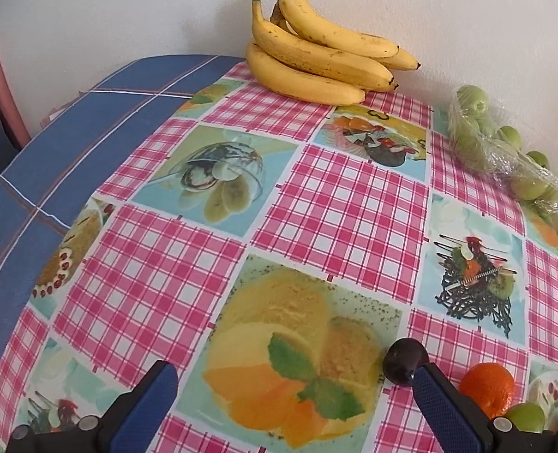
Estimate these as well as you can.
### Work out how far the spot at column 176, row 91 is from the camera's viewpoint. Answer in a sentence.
The camera is separated from the spot at column 176, row 91 by 0.359m.

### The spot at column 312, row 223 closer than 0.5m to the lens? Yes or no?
yes

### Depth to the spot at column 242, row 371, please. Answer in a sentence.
The depth at the spot at column 242, row 371 is 0.153m.

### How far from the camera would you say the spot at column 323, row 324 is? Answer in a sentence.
From the viewpoint of this photo, the spot at column 323, row 324 is 0.171m away.

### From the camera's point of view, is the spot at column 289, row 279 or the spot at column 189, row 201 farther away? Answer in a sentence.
Seen from the camera, of the spot at column 189, row 201 and the spot at column 289, row 279 the further one is the spot at column 189, row 201.

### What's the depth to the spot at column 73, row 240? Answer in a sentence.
The spot at column 73, row 240 is at a depth of 0.210m.

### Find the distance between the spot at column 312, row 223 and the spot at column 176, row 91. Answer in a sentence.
Measured point to point, the spot at column 312, row 223 and the spot at column 176, row 91 are 0.298m apart.

